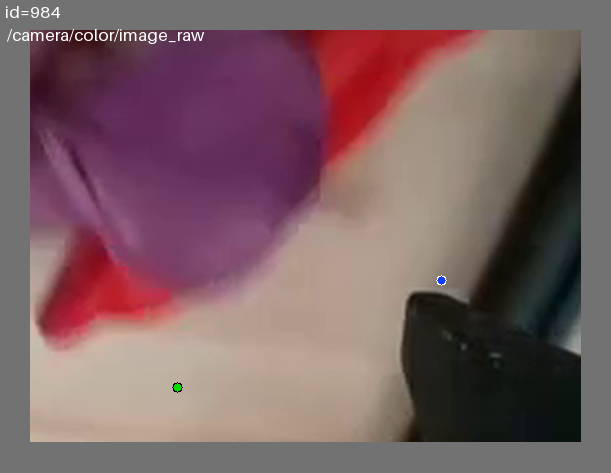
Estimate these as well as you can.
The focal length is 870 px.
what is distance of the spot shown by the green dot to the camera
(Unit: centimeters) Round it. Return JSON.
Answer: {"answer_cm": 26}
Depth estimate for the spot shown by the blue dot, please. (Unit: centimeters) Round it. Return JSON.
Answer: {"answer_cm": 25}
